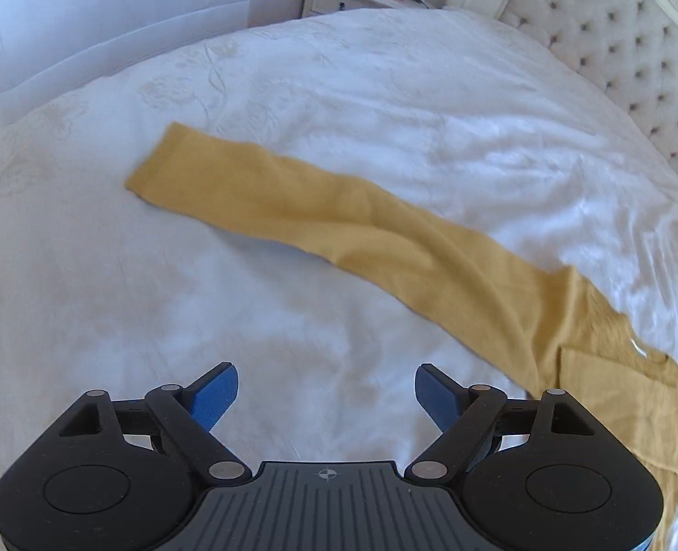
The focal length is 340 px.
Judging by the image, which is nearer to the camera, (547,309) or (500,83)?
(547,309)

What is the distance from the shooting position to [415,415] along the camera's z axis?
0.21m

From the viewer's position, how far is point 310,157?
0.943ft

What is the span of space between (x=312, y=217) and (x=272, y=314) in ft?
0.27

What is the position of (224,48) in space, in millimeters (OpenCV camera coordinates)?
(-128, -263, 314)

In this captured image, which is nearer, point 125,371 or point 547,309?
point 125,371

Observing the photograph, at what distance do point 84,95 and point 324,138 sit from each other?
0.786 ft

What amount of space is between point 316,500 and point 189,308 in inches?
6.57

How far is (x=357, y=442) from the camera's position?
19.3 cm

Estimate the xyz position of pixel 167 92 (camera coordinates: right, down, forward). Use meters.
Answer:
(-0.161, -0.177, 0.264)

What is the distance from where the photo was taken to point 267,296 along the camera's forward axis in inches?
8.63

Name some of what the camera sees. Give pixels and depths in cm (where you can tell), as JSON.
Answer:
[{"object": "tufted headboard", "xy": [630, 51]}, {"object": "white embroidered bedspread", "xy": [284, 99], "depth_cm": 31.5}]

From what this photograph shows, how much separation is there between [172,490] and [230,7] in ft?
4.64

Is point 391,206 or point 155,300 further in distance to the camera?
point 391,206

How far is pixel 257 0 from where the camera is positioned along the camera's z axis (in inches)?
40.20

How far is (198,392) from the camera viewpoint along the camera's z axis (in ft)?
0.32

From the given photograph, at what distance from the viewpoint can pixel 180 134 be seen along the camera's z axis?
25.3 cm

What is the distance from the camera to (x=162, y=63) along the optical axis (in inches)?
10.64
